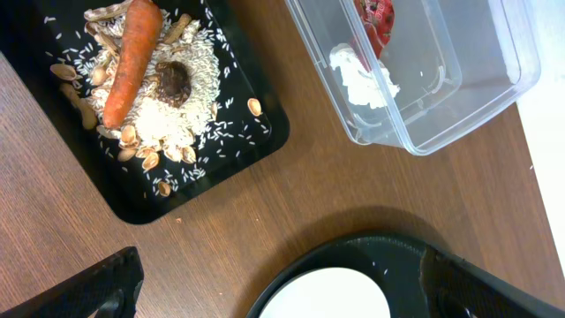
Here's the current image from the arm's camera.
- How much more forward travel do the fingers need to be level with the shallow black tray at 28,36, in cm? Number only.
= 21.1
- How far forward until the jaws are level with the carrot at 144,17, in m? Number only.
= 0.217
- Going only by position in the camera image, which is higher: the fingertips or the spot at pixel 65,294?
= the fingertips
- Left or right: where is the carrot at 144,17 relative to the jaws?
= left
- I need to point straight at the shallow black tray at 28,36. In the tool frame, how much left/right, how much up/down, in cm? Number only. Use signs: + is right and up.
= [-23.2, 5.9]
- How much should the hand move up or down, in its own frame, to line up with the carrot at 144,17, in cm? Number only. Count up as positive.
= 7.5
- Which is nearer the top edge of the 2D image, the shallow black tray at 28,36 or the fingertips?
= the shallow black tray at 28,36
